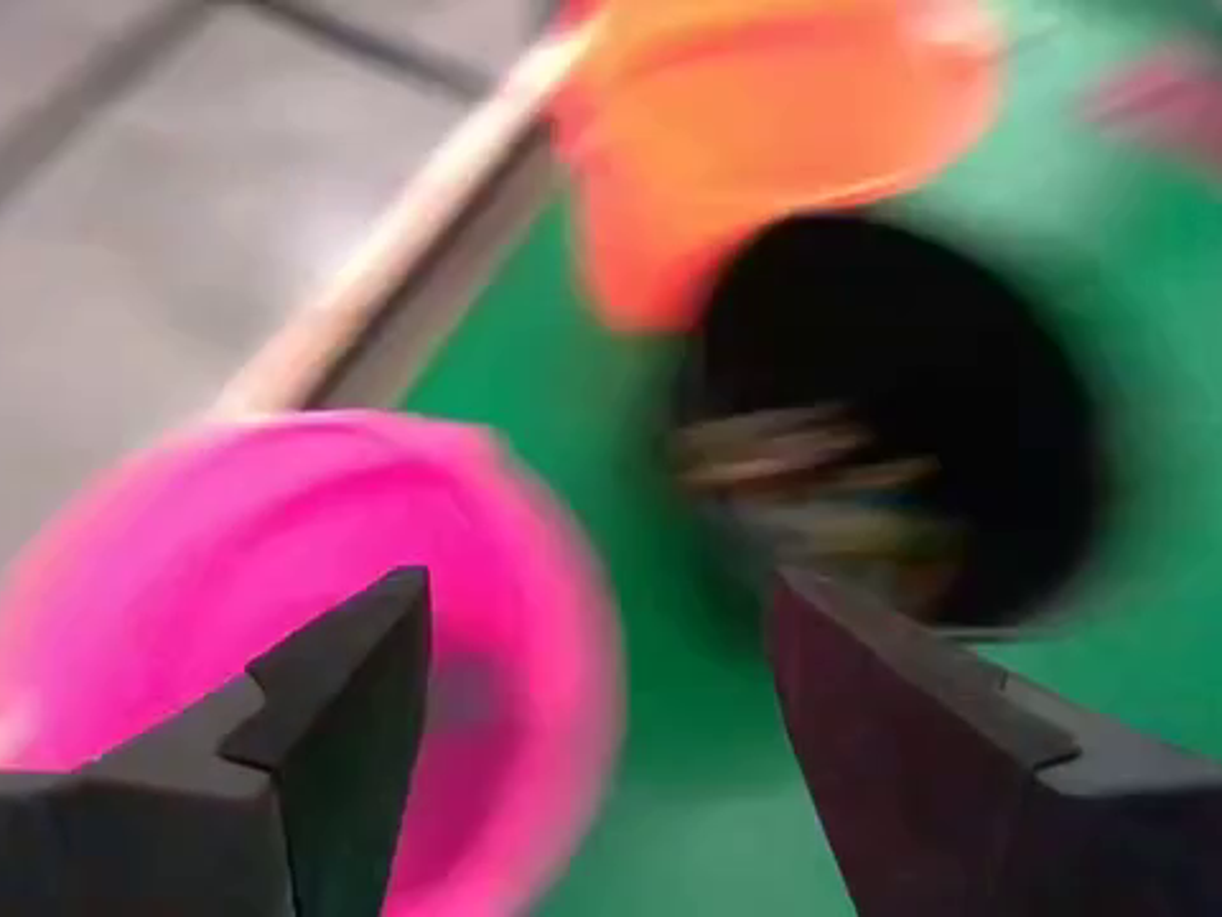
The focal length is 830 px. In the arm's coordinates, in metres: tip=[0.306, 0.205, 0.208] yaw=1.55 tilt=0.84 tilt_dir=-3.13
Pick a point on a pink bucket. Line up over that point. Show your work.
Pink bucket: pixel (263, 612)
Going straight down, the gripper lands at: (586, 798)
Offset right in the picture: about -0.113 m
Offset up in the picture: about 0.056 m
Picture right, in the arm's axes = (cos(yaw), sin(yaw)) = (cos(1.55), sin(1.55)) = (0.021, 1.000)
Picture up, in the arm's axes = (-sin(yaw), cos(yaw)) = (-1.000, 0.021)
Move = offset right * picture right + offset up * picture up = -0.113 * (0.021, 1.000) + 0.056 * (-1.000, 0.021) = (-0.058, -0.112) m
Target = tip + move = (0.306, 0.205) + (-0.058, -0.112) = (0.248, 0.093) m
Distance to move = sqrt((-0.058)^2 + (-0.112)^2) = 0.126 m
Lined up to begin with (within 0.02 m)? 0.126 >= 0.02, so no
